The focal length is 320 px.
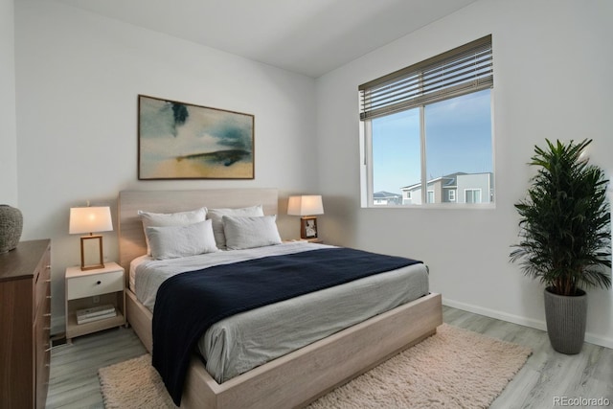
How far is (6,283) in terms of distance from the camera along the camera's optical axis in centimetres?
115

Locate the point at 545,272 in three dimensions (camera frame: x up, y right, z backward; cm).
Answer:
(-51, 179, -237)

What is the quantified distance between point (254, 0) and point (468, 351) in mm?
3393

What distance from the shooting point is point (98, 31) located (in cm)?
301

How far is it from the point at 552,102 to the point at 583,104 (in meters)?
0.21

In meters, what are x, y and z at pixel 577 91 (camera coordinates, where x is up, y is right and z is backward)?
(0.87, 2.08, -2.43)

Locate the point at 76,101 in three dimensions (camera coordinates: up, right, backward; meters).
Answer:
(0.95, -2.11, -2.89)

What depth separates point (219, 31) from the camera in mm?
3369

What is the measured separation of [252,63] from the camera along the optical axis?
13.4 ft

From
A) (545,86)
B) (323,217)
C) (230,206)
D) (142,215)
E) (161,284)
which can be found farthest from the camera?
(323,217)

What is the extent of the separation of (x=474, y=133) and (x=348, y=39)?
5.73 feet

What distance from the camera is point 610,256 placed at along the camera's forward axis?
217cm

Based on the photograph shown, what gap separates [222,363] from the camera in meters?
1.44

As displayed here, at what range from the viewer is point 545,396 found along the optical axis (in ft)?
5.88

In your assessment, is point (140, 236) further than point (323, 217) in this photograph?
No

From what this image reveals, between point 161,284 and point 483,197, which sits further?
point 483,197

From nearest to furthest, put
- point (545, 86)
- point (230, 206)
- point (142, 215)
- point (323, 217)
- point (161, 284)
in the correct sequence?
point (161, 284), point (545, 86), point (142, 215), point (230, 206), point (323, 217)

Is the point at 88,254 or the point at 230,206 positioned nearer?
the point at 88,254

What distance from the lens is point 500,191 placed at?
284 cm

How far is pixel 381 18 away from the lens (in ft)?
10.5

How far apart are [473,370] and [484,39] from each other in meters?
2.83

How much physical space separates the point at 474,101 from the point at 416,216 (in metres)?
1.31

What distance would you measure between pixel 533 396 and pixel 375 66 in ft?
11.6
